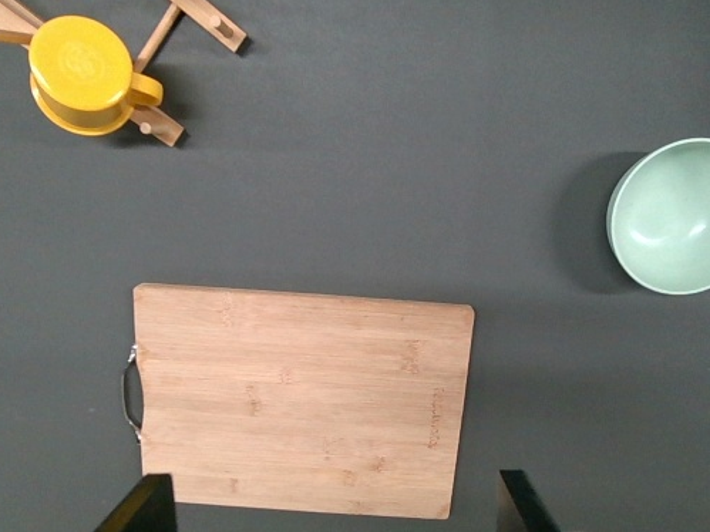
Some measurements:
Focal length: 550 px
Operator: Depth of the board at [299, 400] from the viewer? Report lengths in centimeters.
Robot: The distance between the lens and the board at [299, 400] is 55.3cm.
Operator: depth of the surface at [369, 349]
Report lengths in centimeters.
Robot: The estimated depth of the surface at [369, 349] from the camera is 53.9cm.
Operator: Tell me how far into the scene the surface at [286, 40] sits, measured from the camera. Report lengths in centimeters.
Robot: The camera depth at the surface at [286, 40] is 49.8cm.
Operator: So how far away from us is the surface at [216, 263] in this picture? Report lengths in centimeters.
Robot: In camera coordinates, the surface at [216, 263] has a depth of 53.9cm.
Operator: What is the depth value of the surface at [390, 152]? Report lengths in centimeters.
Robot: The range from the camera to the surface at [390, 152] is 51.4cm.
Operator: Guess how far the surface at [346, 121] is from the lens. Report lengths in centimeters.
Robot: The camera sees the surface at [346, 121] at a depth of 51.0cm.
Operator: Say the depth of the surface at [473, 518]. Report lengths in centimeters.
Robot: In this image, the depth of the surface at [473, 518] is roughly 58.6cm.
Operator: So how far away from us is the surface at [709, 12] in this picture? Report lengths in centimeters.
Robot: The z-distance from the camera to the surface at [709, 12] is 48.1cm.
